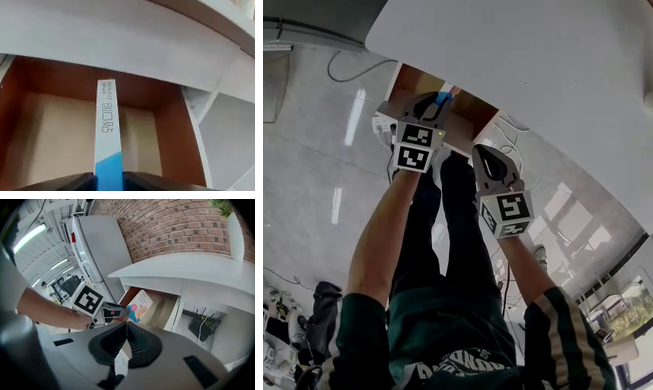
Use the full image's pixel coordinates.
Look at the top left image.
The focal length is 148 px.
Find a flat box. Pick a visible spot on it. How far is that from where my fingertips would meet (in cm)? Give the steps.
Where the fingertips would meet: pixel (120, 168), depth ≈ 11.0 cm
Flat box: pixel (108, 145), depth ≈ 11.9 cm
Forward = object depth - fingertip depth = 11.9 - 11.0 = 0.9 cm
Right of the fingertips ≈ -0.9 cm
Down from the fingertips ≈ -1.7 cm
Distance = √(forward² + right² + down²) = √(0.9² + (-0.9)² + (-1.7)²) = 2.1 cm
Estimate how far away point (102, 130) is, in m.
0.13
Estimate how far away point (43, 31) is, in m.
0.12
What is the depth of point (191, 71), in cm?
17.2
